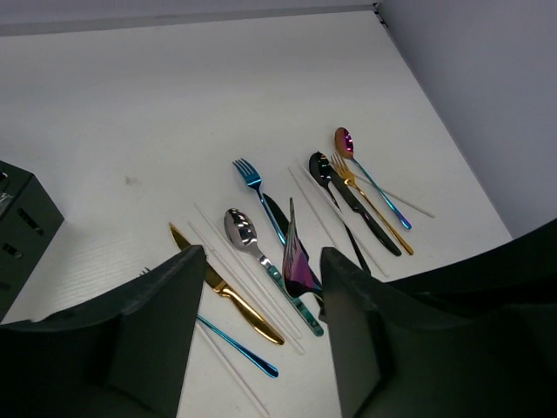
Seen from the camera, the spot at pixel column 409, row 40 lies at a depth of 0.76 m.
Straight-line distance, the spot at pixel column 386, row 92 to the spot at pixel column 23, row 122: 0.62 m.
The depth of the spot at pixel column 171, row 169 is 0.48 m.
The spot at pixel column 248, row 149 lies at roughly 0.53 m from the camera.
